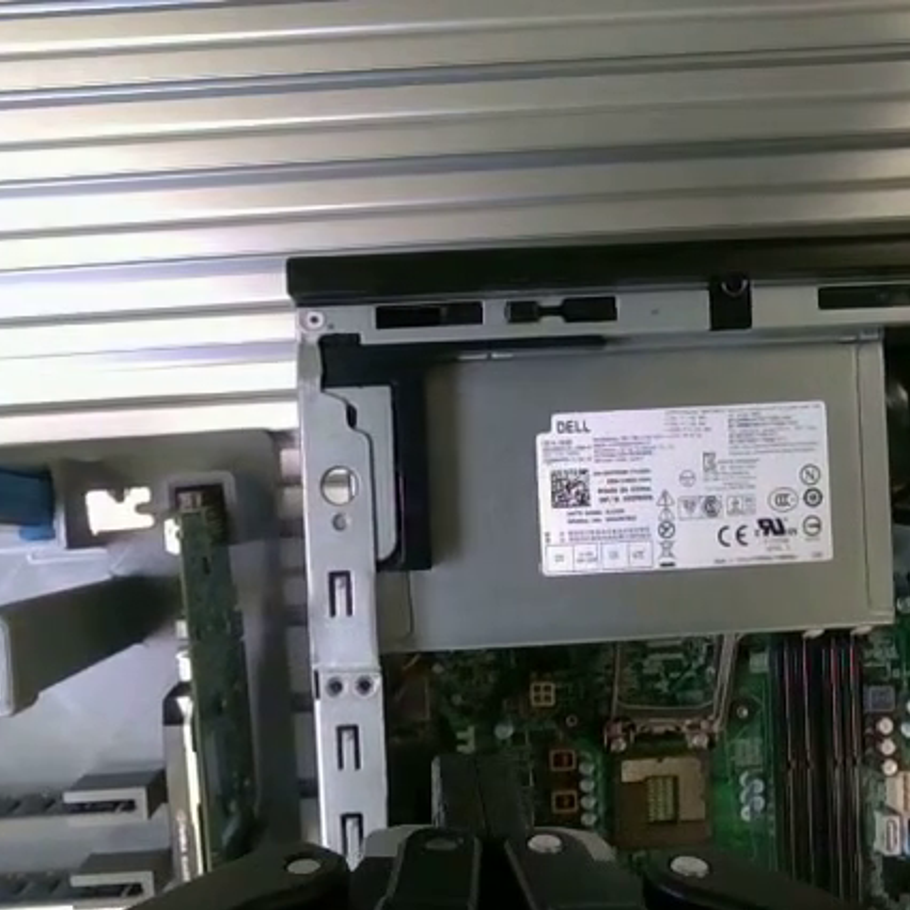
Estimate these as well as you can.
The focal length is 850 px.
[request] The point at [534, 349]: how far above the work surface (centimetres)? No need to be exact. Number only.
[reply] 15
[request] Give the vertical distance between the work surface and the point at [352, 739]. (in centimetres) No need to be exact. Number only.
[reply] 17
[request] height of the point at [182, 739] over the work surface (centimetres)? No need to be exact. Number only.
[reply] 8
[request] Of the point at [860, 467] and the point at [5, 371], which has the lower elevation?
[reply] point at [5, 371]
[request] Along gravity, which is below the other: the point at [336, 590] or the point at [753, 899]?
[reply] point at [336, 590]
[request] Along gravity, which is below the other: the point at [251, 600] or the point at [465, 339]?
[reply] point at [251, 600]
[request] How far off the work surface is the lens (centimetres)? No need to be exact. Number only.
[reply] 37
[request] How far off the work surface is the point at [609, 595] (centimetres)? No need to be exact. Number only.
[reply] 15
